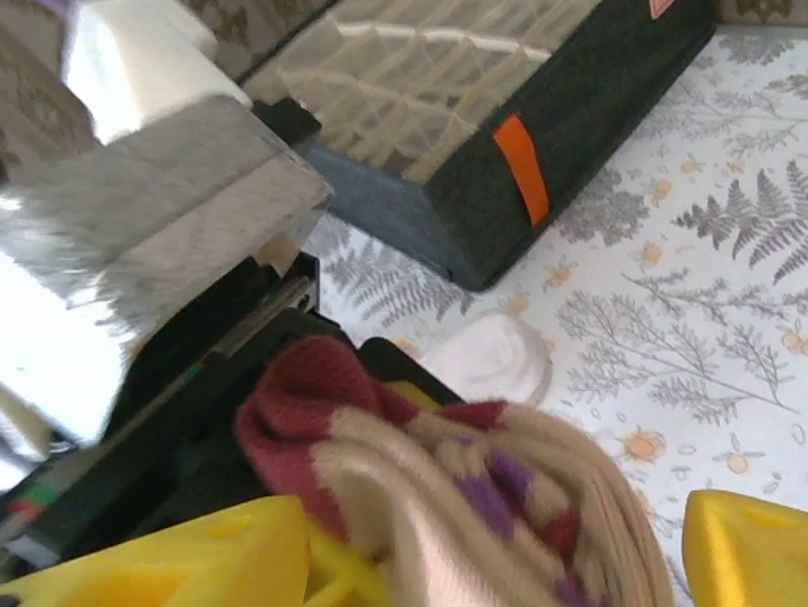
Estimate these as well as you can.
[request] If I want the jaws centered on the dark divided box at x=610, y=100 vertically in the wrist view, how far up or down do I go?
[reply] 6 millimeters up
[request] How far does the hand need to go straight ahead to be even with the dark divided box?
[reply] about 394 millimeters
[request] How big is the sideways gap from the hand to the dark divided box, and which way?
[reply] 91 millimeters right
